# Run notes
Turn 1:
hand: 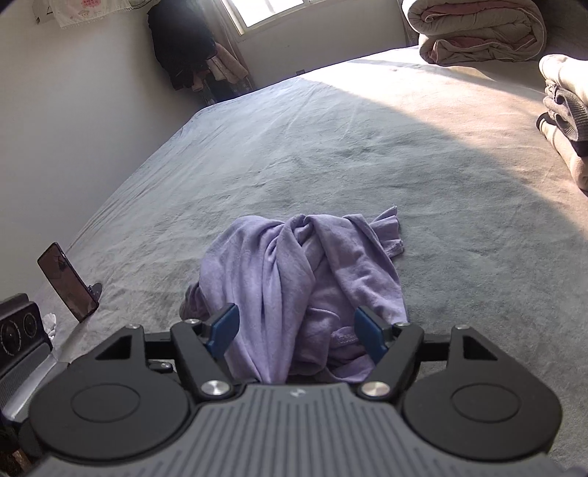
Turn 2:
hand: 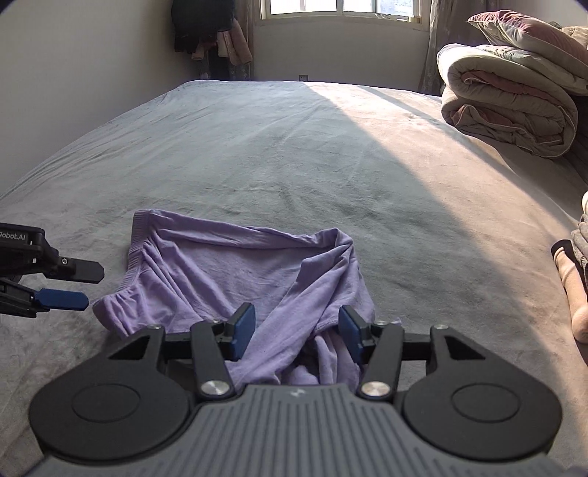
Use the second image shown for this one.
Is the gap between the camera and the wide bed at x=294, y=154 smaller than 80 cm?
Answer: Yes
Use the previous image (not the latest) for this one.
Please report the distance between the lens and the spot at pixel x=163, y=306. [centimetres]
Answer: The picture puts the spot at pixel x=163, y=306 at a depth of 34.2 cm.
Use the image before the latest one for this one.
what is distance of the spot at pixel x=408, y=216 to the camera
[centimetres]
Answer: Seen from the camera, the spot at pixel x=408, y=216 lies at a depth of 28.0 cm.
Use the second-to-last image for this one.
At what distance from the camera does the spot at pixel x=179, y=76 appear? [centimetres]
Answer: From the lens, the spot at pixel x=179, y=76 is about 196.7 cm away.
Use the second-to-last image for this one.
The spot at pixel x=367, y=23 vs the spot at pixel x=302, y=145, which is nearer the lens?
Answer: From the camera's viewpoint, the closer of the spot at pixel x=367, y=23 and the spot at pixel x=302, y=145 is the spot at pixel x=302, y=145.
